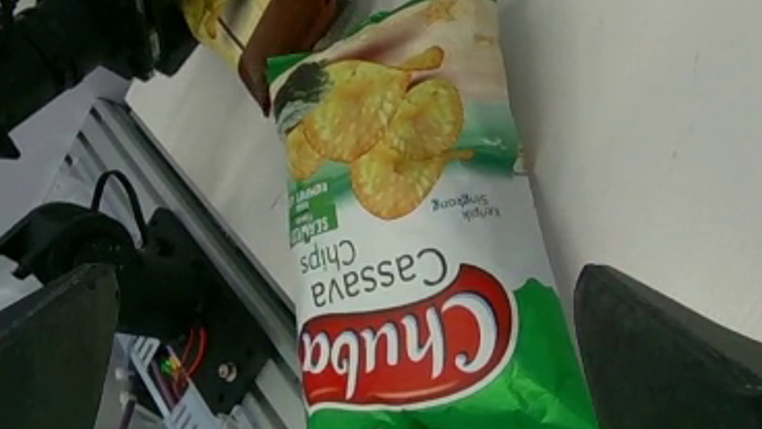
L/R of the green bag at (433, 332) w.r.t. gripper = right
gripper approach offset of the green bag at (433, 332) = 0.12 m
